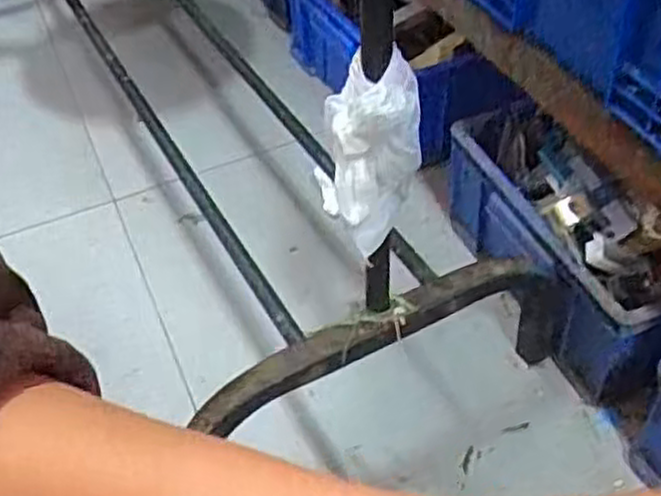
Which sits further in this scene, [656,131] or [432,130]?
[432,130]

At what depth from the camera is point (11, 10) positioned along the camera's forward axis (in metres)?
1.312

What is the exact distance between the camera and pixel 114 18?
138.6cm

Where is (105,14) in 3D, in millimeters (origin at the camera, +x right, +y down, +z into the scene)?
(-389, -404, 1370)

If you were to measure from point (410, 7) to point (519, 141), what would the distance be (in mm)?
257

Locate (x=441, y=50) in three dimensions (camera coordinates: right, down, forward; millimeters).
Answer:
(138, -245, 979)

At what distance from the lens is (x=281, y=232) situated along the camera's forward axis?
95.5 centimetres

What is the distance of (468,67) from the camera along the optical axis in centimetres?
97.4

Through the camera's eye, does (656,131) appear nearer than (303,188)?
Yes

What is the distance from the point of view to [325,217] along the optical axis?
95.8cm

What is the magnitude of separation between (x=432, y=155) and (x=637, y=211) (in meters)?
0.342

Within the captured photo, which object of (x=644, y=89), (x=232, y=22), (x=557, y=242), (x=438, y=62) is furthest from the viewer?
(x=232, y=22)

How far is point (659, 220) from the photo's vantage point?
0.707 m

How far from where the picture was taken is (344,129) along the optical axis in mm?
444

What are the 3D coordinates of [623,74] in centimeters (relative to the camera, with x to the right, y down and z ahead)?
(20.9, -12.4, 56.1)

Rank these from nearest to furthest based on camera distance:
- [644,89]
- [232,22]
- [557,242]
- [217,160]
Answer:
1. [644,89]
2. [557,242]
3. [217,160]
4. [232,22]

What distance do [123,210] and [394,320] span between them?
503mm

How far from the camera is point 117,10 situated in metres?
1.354

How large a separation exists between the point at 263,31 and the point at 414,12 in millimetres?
389

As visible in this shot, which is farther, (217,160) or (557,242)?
(217,160)

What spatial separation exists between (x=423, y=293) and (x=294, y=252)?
0.988ft

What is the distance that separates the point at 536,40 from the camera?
669 millimetres

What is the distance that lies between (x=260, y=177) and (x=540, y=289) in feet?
1.523
